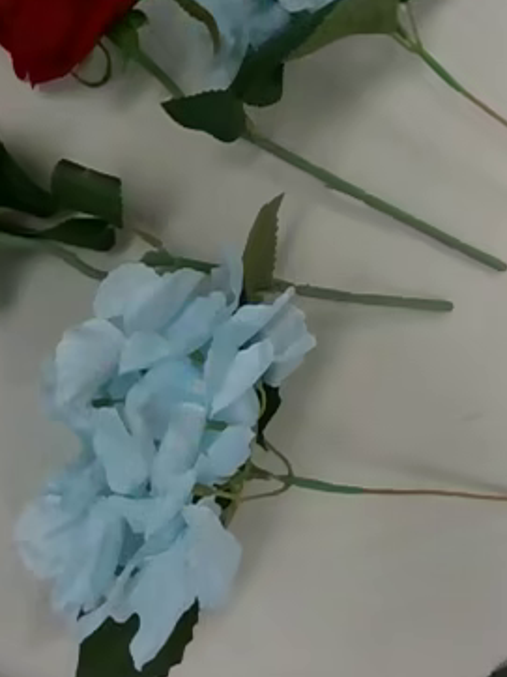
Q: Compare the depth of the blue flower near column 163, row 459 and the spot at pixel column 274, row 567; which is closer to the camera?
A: blue flower near column 163, row 459
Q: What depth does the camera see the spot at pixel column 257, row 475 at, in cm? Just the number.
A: 33.1
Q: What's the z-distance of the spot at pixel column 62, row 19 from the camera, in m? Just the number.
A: 0.298
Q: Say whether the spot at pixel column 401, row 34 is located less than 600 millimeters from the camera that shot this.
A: Yep.
